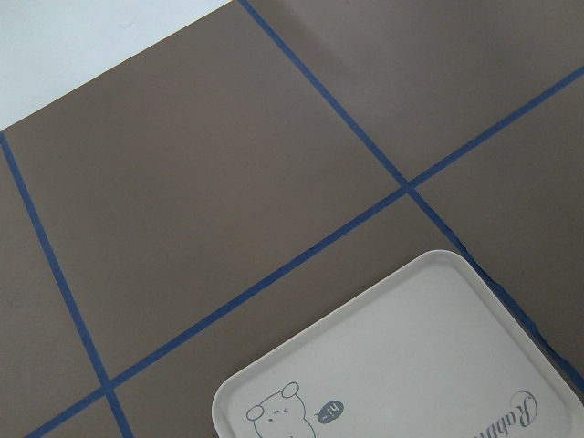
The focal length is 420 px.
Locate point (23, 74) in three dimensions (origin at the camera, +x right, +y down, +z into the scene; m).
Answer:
(-0.489, -0.267, 0.766)

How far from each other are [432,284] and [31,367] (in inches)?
17.65

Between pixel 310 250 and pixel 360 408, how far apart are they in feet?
0.56

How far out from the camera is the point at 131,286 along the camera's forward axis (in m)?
0.49

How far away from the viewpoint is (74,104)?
1.960 ft

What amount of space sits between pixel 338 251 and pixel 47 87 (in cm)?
61.3

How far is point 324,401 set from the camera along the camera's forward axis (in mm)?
423

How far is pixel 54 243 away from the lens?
521 millimetres

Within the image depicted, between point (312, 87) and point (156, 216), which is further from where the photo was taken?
point (312, 87)

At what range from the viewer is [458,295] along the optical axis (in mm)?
447

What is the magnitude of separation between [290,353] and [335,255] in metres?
0.12

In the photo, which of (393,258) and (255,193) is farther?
(255,193)

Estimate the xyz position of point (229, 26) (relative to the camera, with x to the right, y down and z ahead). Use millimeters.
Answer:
(-92, -286, 622)

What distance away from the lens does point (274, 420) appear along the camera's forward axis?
421 millimetres

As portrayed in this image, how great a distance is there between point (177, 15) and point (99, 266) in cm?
51.5

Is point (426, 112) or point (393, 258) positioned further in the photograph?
point (426, 112)

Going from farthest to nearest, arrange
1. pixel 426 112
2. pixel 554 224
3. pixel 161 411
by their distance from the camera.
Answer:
pixel 426 112 → pixel 554 224 → pixel 161 411

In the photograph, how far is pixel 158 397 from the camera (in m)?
0.44

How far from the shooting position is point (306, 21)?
0.61 metres

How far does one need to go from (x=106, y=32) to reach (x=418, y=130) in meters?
0.61

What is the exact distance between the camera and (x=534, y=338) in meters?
0.43

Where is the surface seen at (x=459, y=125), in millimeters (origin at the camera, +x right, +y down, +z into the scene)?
(206, -119, 523)

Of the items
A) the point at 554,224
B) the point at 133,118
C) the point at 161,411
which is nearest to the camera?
the point at 161,411
